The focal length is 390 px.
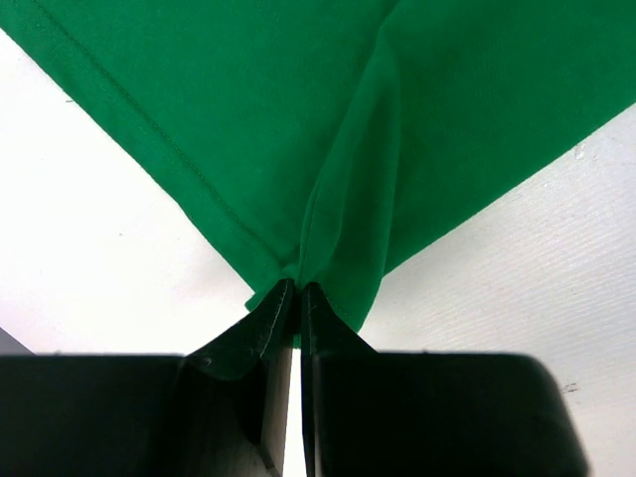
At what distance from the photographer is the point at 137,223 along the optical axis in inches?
7.80

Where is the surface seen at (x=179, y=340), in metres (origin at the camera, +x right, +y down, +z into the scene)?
(-0.082, 0.058, 0.235)

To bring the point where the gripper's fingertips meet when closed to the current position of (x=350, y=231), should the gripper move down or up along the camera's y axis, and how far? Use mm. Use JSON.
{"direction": "up", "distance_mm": 23}

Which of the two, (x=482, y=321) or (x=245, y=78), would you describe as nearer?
(x=245, y=78)

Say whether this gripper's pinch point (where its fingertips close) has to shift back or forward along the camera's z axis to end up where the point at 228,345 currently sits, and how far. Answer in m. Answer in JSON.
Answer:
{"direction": "back", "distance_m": 0.065}

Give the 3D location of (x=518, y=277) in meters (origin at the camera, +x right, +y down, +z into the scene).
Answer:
(0.091, 0.015, 0.172)

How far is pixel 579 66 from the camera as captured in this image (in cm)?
12.7

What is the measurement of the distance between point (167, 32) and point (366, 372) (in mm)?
159

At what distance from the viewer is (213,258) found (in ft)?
0.656

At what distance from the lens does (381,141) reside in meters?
0.148

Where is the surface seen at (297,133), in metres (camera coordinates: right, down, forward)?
(-0.007, -0.046, 0.159)

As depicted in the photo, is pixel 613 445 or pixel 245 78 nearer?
pixel 613 445

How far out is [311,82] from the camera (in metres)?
0.149

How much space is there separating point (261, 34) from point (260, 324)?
0.109 metres

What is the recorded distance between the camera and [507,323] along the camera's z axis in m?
0.184

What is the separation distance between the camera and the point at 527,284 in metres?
0.173

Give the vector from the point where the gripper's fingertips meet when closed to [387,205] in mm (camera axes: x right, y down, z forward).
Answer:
(35, -33, 8)

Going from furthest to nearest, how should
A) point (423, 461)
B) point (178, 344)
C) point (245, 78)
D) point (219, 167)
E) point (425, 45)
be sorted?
1. point (178, 344)
2. point (219, 167)
3. point (245, 78)
4. point (425, 45)
5. point (423, 461)

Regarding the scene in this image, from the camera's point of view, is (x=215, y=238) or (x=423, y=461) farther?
(x=215, y=238)

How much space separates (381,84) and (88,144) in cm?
13.7

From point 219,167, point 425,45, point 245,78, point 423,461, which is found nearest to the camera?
point 423,461

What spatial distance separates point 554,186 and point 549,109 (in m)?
0.031

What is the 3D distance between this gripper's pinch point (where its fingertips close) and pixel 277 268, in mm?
44

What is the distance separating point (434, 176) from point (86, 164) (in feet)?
0.531

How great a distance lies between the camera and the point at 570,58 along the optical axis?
0.127 m

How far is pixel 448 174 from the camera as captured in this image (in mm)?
152

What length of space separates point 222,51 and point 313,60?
0.119 ft
